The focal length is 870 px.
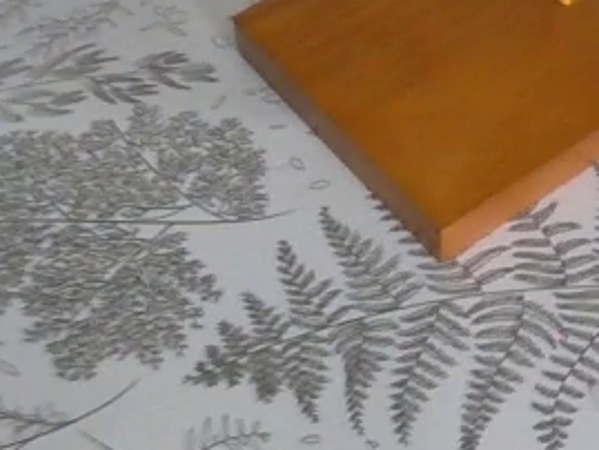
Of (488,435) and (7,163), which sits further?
(7,163)

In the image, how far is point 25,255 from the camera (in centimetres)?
28.5

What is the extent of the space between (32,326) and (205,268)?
0.056 metres

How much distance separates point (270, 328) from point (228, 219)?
0.044 m

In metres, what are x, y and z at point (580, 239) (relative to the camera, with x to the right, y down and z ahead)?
(0.086, 0.005, 0.263)

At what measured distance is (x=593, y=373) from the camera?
23.7 centimetres

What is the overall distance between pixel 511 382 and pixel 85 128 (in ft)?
0.574

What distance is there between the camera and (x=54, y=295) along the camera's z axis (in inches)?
10.80

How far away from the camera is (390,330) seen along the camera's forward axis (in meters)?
0.253

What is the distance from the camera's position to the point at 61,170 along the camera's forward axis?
12.01 inches

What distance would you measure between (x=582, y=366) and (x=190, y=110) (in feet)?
0.531

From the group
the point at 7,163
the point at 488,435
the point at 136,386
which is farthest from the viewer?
the point at 7,163

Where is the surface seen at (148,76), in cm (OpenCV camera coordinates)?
(-5.6, -5.5, 32.7)

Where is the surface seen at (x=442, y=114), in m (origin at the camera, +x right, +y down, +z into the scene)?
(0.046, -0.035, 0.277)

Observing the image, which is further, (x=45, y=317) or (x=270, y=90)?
(x=270, y=90)

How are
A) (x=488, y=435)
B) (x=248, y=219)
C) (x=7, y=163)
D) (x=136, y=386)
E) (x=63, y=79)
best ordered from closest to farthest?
(x=488, y=435), (x=136, y=386), (x=248, y=219), (x=7, y=163), (x=63, y=79)

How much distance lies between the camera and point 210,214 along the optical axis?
286 mm

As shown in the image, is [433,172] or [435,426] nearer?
[435,426]

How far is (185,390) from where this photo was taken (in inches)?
9.81

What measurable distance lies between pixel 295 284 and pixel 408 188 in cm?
4.5

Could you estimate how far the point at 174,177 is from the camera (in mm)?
297

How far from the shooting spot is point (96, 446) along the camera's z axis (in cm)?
24.3

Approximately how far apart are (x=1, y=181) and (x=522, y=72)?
18.2 cm
